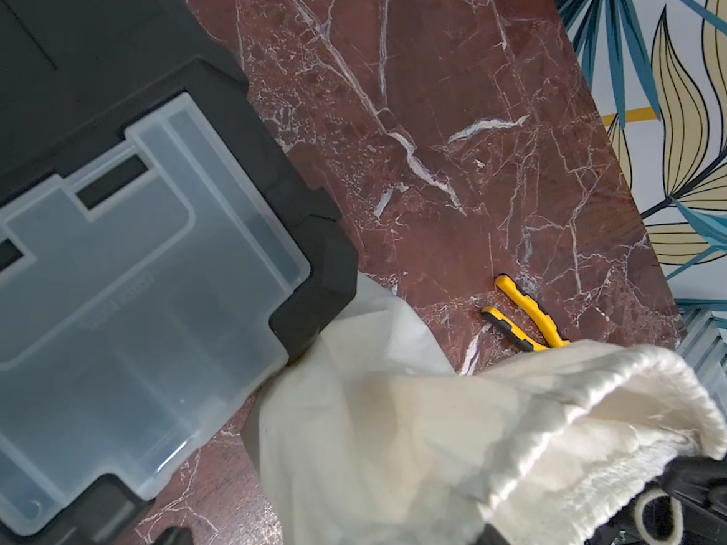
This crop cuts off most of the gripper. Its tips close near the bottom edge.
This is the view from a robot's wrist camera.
Q: how far in front of the tool tip is the labelled toolbox @ <34, 263>, along the approach
A: 0.063 meters.
Q: Which way and how far, horizontally and vertically, to line the fingers up with the labelled toolbox @ <34, 263>?
A: Left: 0.094 meters, then up: 0.038 meters.
